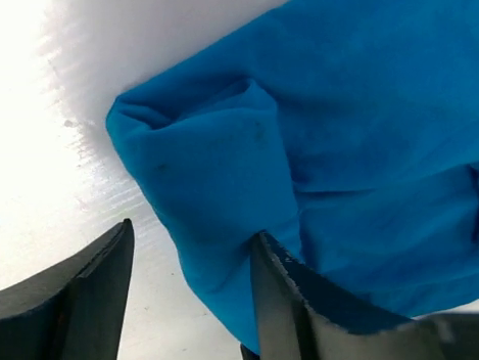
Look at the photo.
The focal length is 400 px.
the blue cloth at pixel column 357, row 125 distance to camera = 6 in
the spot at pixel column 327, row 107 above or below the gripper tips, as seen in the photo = Above
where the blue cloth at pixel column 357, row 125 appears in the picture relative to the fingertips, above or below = Above
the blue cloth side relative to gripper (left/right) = Right
